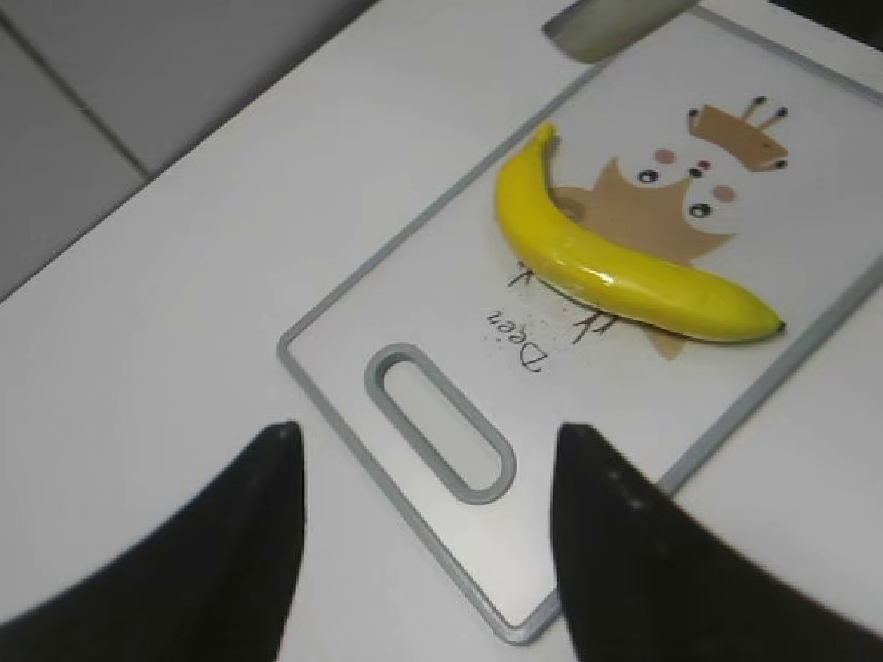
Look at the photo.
> Relative to the gripper, is the banana on the left?
No.
> Guess how far the banana is from the lens. Measure in cm.
38.3cm.
